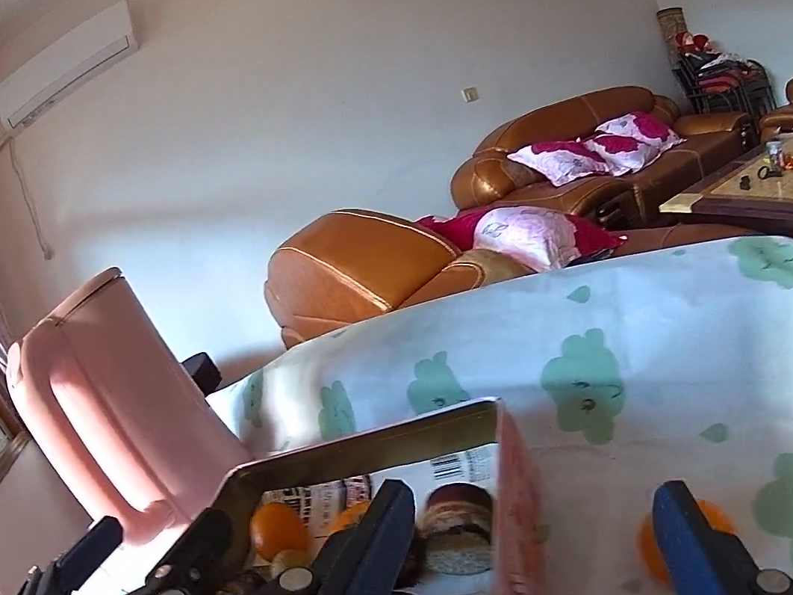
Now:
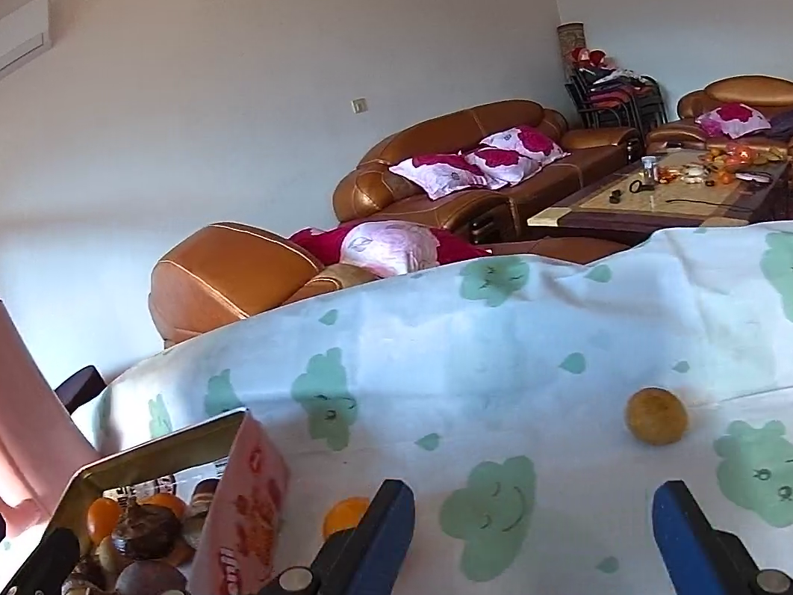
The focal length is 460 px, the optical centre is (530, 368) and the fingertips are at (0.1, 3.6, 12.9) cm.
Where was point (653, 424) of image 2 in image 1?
out of view
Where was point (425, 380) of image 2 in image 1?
[711, 365]
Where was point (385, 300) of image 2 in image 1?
[651, 277]
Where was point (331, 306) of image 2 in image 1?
[578, 282]
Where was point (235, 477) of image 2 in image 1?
[508, 480]
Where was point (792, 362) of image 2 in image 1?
out of view
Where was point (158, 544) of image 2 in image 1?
[406, 571]
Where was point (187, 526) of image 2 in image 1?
[431, 545]
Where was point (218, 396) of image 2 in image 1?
[429, 383]
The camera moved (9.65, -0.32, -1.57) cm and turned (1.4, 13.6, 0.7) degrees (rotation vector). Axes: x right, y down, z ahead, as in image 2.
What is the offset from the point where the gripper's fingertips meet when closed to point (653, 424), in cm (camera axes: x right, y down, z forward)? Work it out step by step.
Same point in image 1: out of view, so can't triangulate
Depth by eye: about 20.5 cm
Right of the camera: about 5.6 cm
Down from the camera: about 2.6 cm
From the fingertips = (right, down, depth) - fingertips = (5.6, 2.6, 20.5) - (0.1, 3.6, 12.9) = (5.5, -1.0, 7.6) cm
Would the fingertips close on that exact spot? no
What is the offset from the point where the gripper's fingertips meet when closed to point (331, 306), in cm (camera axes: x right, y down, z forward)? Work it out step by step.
Same point in image 1: (578, 282)
Lens distortion: too large to triangulate
Depth by eye: about 28.2 cm
Right of the camera: about -13.2 cm
Down from the camera: about -4.1 cm
From the fingertips = (right, down, depth) - fingertips = (-13.2, -4.1, 28.2) - (0.1, 3.6, 12.9) = (-13.3, -7.7, 15.3) cm
Would the fingertips close on that exact spot? no
